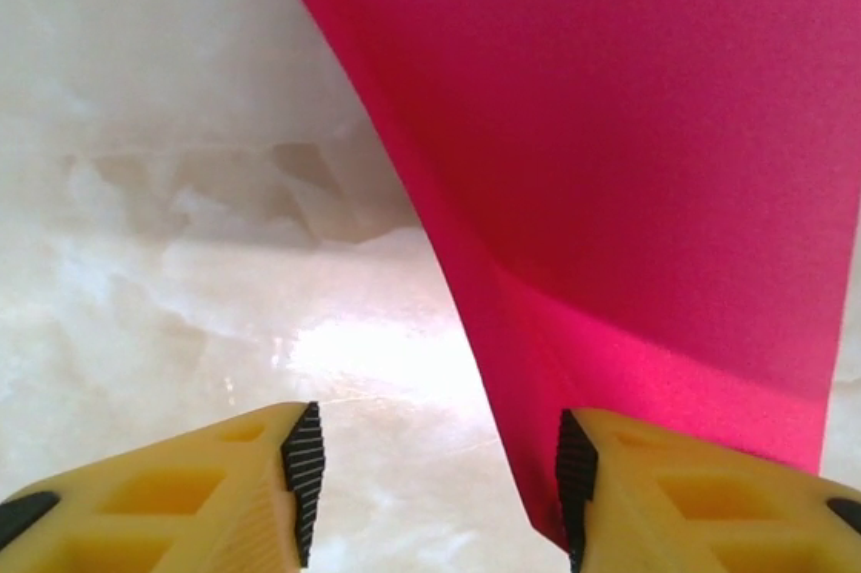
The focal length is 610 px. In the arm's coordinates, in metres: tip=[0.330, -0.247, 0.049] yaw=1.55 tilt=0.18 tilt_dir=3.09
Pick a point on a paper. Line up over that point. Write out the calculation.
Paper: at (618, 105)
Where the gripper would land: (439, 330)
Offset right in the picture ≈ 0.032 m
Offset up in the picture ≈ 0.048 m
Picture right, in the arm's axes = (cos(yaw), sin(yaw)) = (cos(1.55), sin(1.55)) = (0.021, 1.000)
Picture up, in the arm's axes = (-sin(yaw), cos(yaw)) = (-1.000, 0.021)
Move = offset right * picture right + offset up * picture up = 0.032 * (0.021, 1.000) + 0.048 * (-1.000, 0.021) = (-0.047, 0.033) m
Target = tip + move = (0.330, -0.247) + (-0.047, 0.033) = (0.283, -0.214) m
Length of the move = sqrt((-0.047)^2 + 0.033^2) = 0.057 m
Lined up before the move (within 0.02 m)? 0.057 >= 0.02, so no
